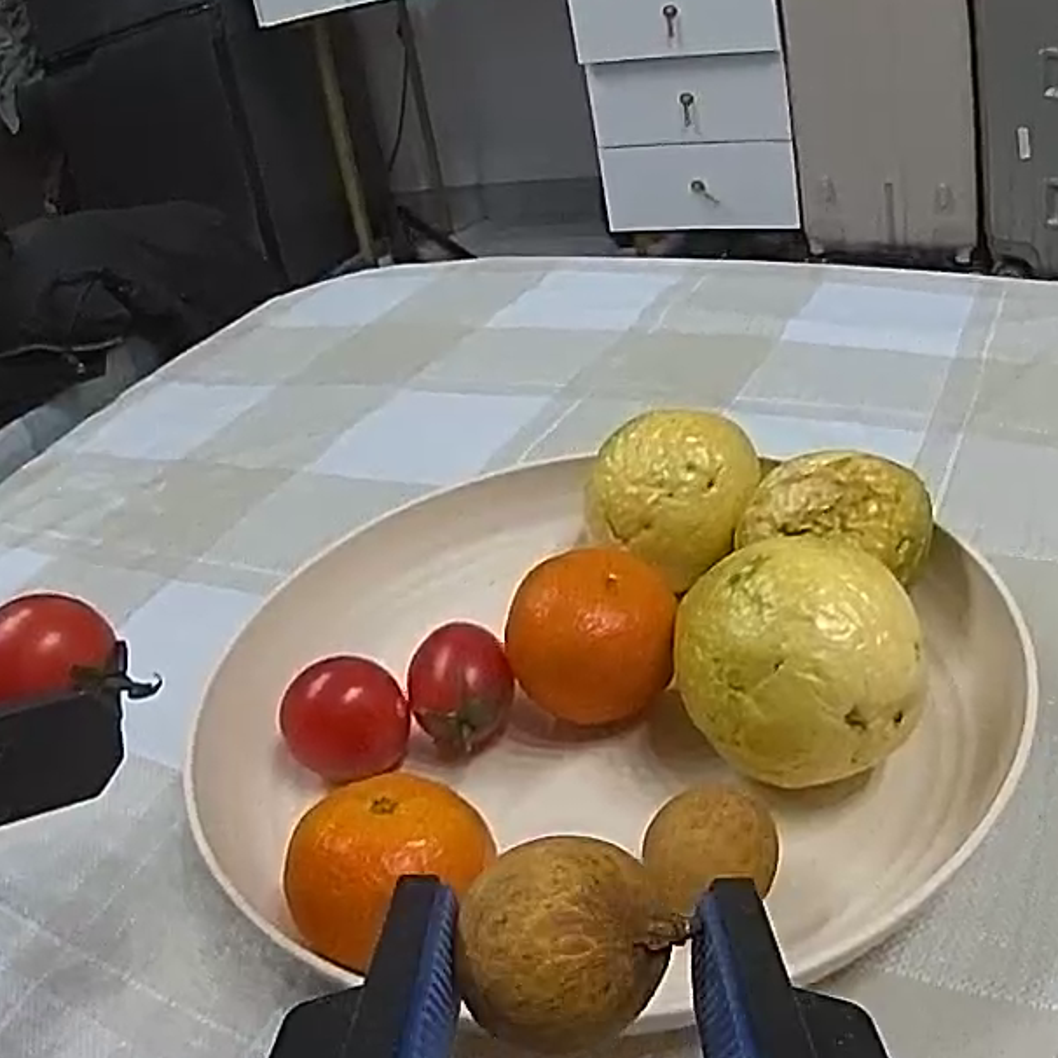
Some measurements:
1. In a mirrored copy of this image, which would be further right, the small brown round fruit seen at [566, 931] or the large yellow-green fruit seen at [798, 648]?
the small brown round fruit
2. If you removed whichever of the large yellow-green fruit seen at [798, 648] or the small brown round fruit seen at [566, 931] is further right in the image, which would remain?
the small brown round fruit
3. If the large yellow-green fruit seen at [798, 648] and the small brown round fruit seen at [566, 931] were lined up directly in front of the lens without changing how far each is from it, which would stay fully visible, the large yellow-green fruit seen at [798, 648] or the small brown round fruit seen at [566, 931]?
the small brown round fruit
4. If someone wrote a minus sign in front of their answer for the length of the large yellow-green fruit seen at [798, 648] minus the length of the small brown round fruit seen at [566, 931], did they err?
yes
5. Suppose the large yellow-green fruit seen at [798, 648] gets the label 'smaller item' and the small brown round fruit seen at [566, 931] gets 'larger item'. Is that labeling mistaken?
yes
